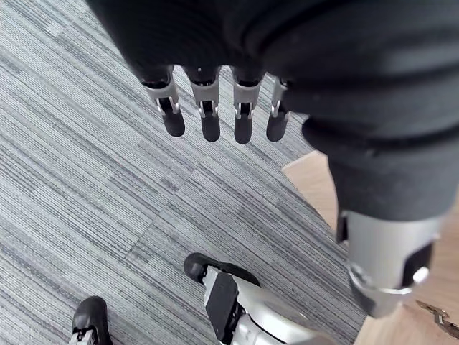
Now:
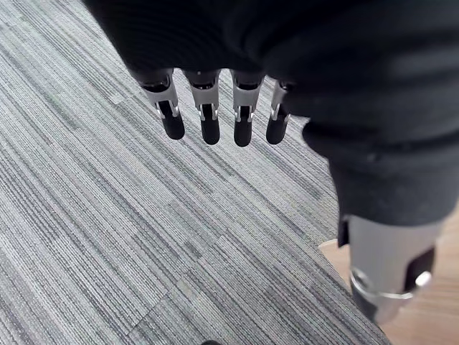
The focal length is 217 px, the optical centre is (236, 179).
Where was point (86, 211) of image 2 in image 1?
[57, 160]
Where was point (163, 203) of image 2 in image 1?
[133, 145]
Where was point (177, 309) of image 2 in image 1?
[163, 233]
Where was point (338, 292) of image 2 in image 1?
[300, 204]
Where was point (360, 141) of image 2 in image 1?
on the gripper
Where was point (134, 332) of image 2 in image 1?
[129, 255]
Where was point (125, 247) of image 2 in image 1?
[104, 189]
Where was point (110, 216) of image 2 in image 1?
[82, 162]
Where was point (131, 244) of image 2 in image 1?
[110, 186]
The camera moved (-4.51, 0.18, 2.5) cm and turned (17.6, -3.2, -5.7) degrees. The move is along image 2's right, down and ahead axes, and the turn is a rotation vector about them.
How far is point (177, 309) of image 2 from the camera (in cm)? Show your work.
Match in image 1: (163, 233)
Lens distortion: small
With the camera's turn undone = (163, 233) rotated by (-17.6, 3.2, 5.7) degrees = (159, 302)
Parallax in x = 159 - 177 = -18 px
Pixels from centre = 159 - 236 = -77 px
Depth = (focal length × move right - pixels from centre × move ahead) / parallax = (217 × (-4.51) - (-77) × 2.5) / (-18) = (-978.67 - (-192.5)) / (-18) = -786.17 / (-18) = 43.7 cm
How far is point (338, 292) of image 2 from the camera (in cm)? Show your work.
Match in image 1: (300, 204)
Lens distortion: small
With the camera's turn undone = (300, 204) rotated by (-17.6, 3.2, 5.7) degrees = (314, 285)
Parallax in x = 314 - 338 = -24 px
Pixels from centre = 314 - 236 = 78 px
Depth = (focal length × move right - pixels from centre × move ahead) / parallax = (217 × (-4.51) - 78 × 2.5) / (-24) = (-978.67 - 195) / (-24) = -1173.67 / (-24) = 48.9 cm
